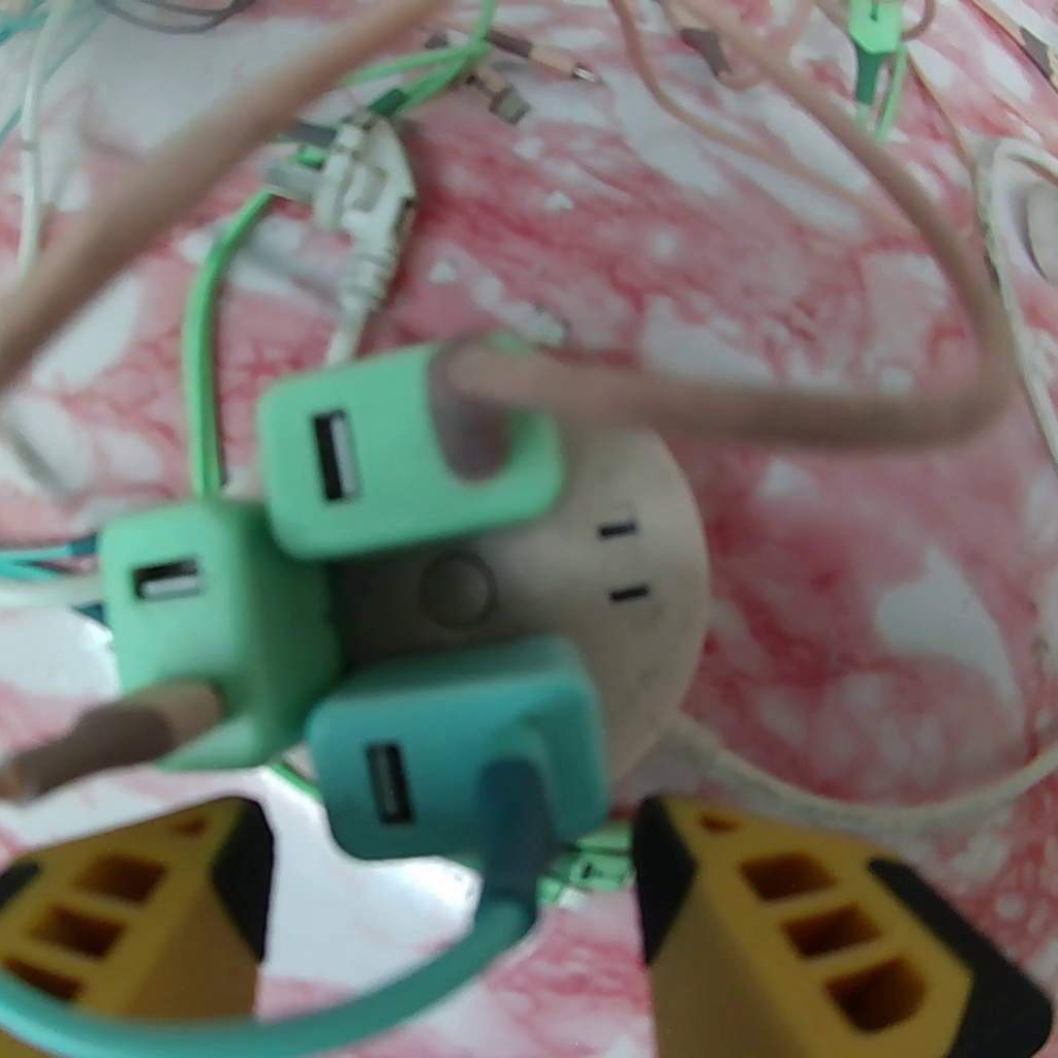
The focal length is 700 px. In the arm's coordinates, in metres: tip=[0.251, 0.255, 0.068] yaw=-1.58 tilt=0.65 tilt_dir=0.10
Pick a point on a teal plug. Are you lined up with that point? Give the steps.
Teal plug: pixel (453, 742)
Going straight down, the gripper lands at: (468, 845)
Error right in the picture ≈ -0.001 m
Error up in the picture ≈ 0.017 m
Picture right, in the arm's axes = (cos(yaw), sin(yaw)) = (cos(-1.58), sin(-1.58)) = (-0.009, -1.000)
Picture up, in the arm's axes = (-sin(yaw), cos(yaw)) = (1.000, -0.009)
Move = error right × picture right + error up × picture up = -0.001 × (-0.009, -1.000) + 0.017 × (1.000, -0.009) = (0.017, 0.001) m
New position = tip + move = (0.251, 0.255) + (0.017, 0.001) = (0.268, 0.256) m
Length of the move = √(0.017² + 0.001²) = 0.017 m
Lined up (within 0.02 m)? 0.017 < 0.02, so yes
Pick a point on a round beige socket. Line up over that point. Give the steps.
Round beige socket: pixel (651, 518)
Going straight down, the gripper lands at: (468, 845)
Error right in the picture ≈ 0.034 m
Error up in the picture ≈ 0.051 m
Picture right, in the arm's axes = (cos(yaw), sin(yaw)) = (cos(-1.58), sin(-1.58)) = (-0.009, -1.000)
Picture up, in the arm's axes = (-sin(yaw), cos(yaw)) = (1.000, -0.009)
Move = error right × picture right + error up × picture up = 0.034 × (-0.009, -1.000) + 0.051 × (1.000, -0.009) = (0.051, -0.034) m
New position = tip + move = (0.251, 0.255) + (0.051, -0.034) = (0.302, 0.221) m
Length of the move = √(0.051² + (-0.034)²) = 0.061 m
Lined up before moving (within 0.02 m)? 0.061 ≥ 0.02, so no
